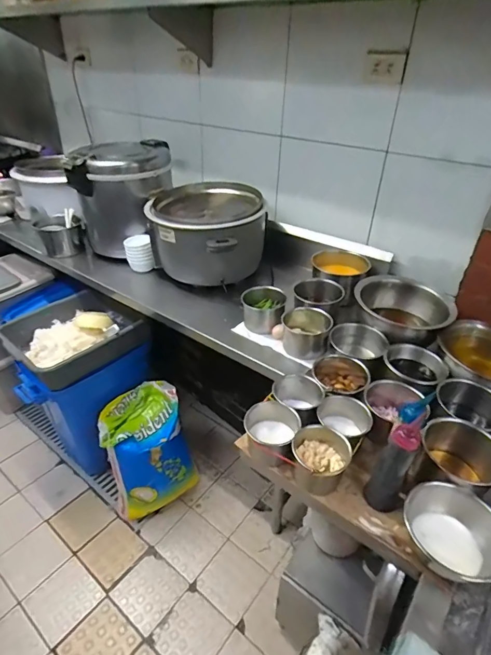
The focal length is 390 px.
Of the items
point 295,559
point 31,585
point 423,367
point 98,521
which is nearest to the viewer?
point 423,367

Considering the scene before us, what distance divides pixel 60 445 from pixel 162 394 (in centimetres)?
64.6

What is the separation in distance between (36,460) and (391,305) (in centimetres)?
163.3

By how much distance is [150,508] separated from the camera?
1.52 meters

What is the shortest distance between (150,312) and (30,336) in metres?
0.46

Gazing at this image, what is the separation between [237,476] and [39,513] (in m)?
0.80

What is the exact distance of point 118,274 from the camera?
150.8 centimetres

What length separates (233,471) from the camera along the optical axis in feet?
5.56

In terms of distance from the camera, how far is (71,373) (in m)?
1.30

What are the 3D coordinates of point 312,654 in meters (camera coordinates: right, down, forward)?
(0.165, 0.804, 0.959)

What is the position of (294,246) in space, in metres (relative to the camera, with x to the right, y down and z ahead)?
(0.207, -0.343, 1.645)

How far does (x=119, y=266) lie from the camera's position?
1506mm

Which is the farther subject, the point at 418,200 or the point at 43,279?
the point at 43,279

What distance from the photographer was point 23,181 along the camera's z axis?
5.359ft

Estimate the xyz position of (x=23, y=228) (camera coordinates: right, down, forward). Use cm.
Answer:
(-102.2, -45.8, 179.6)

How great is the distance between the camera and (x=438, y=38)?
3.139 ft

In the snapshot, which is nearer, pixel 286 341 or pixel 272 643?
pixel 286 341

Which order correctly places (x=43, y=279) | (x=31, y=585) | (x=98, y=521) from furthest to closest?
(x=43, y=279), (x=98, y=521), (x=31, y=585)

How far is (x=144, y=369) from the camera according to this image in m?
1.69

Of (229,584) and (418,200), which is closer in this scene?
(418,200)

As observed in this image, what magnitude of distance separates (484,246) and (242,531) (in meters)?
1.31

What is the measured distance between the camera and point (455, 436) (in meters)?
0.84

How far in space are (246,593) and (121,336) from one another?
99.6cm
